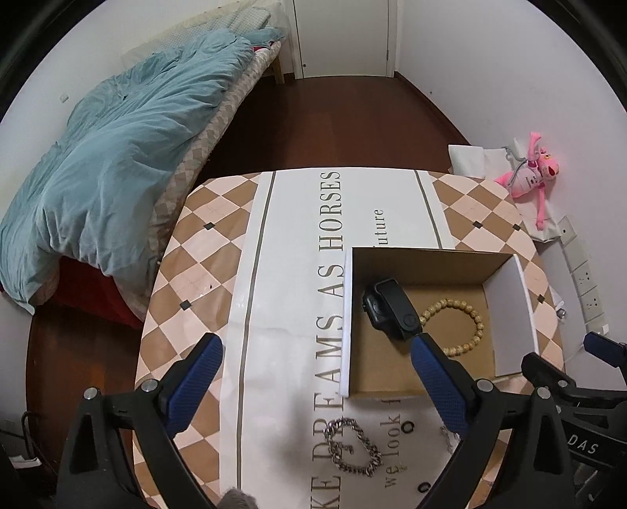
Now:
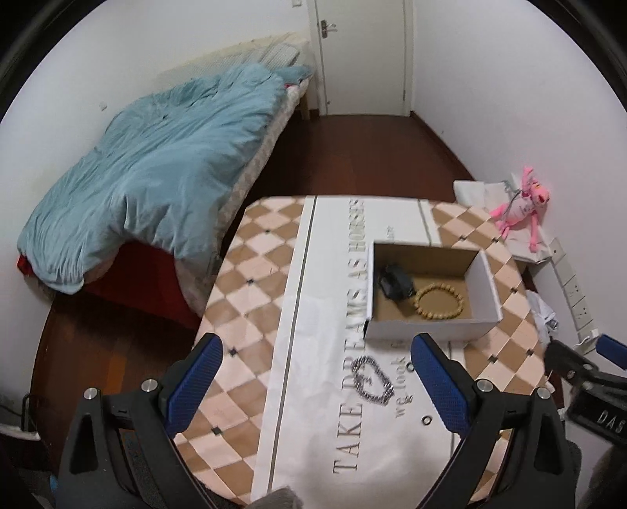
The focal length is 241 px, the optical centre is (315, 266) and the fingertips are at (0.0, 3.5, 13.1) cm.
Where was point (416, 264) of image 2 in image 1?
[419, 273]
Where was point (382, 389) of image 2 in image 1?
[367, 458]
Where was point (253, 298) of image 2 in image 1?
[189, 329]
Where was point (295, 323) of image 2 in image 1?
[245, 369]
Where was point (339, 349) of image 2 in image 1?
[307, 407]
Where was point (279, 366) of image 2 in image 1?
[228, 428]
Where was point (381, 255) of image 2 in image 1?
[365, 266]
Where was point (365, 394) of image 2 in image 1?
[343, 465]
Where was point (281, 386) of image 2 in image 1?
[234, 453]
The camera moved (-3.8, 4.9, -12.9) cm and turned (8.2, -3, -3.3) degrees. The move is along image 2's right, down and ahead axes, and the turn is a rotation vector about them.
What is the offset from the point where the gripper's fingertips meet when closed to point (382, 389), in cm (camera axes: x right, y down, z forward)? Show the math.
In image 1: (367, 458)
Lens distortion: too large to triangulate
Estimated depth ≈ 26.7 cm
Right of the camera ≈ 8.4 cm
Down from the camera ≈ 15.5 cm
From the fingertips = (right, down, depth) - fingertips = (8.4, 15.5, 26.7) - (0.0, 3.5, 13.1) = (8.4, 12.0, 13.6) cm
Between the fingers? no
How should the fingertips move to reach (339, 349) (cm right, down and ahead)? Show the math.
In image 1: (307, 407)
Lens distortion: too large to triangulate
Estimated depth ≈ 30.6 cm
Right of the camera ≈ 3.2 cm
Down from the camera ≈ 11.1 cm
From the fingertips = (right, down, depth) - fingertips = (3.2, 11.1, 30.6) - (0.0, 3.5, 13.1) = (3.2, 7.6, 17.5) cm
Between the fingers? no
